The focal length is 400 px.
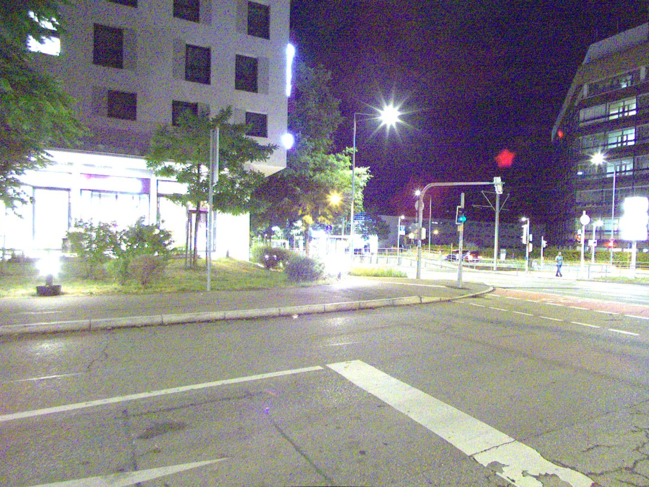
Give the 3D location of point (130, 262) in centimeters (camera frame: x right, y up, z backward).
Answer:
(-452, -43, -939)

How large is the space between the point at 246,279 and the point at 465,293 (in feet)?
22.5

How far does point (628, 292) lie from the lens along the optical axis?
46.1ft

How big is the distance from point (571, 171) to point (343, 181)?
47.6 metres

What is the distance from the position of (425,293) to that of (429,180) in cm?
1284

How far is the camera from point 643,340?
6489 mm

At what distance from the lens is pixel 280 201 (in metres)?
32.3

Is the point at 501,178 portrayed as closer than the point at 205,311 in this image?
No

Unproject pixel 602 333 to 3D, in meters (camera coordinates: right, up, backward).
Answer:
(4.85, -1.51, -6.87)

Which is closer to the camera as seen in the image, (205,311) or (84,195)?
(205,311)

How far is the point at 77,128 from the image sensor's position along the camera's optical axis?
9208 mm

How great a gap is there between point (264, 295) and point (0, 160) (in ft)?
25.2

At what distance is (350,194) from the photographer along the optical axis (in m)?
28.5

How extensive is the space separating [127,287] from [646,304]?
13416mm

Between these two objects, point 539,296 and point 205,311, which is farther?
point 539,296

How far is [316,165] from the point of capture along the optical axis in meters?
32.3

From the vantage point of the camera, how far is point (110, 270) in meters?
9.47

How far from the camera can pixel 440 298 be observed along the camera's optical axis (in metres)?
11.1

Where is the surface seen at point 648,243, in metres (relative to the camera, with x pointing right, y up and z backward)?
(41.70, 0.01, -50.68)

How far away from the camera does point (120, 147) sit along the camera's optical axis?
54.1 ft

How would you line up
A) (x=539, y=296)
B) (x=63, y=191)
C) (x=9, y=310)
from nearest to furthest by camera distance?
(x=9, y=310) < (x=539, y=296) < (x=63, y=191)

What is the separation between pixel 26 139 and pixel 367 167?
1008 inches

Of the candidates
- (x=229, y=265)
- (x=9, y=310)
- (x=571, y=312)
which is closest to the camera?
(x=9, y=310)
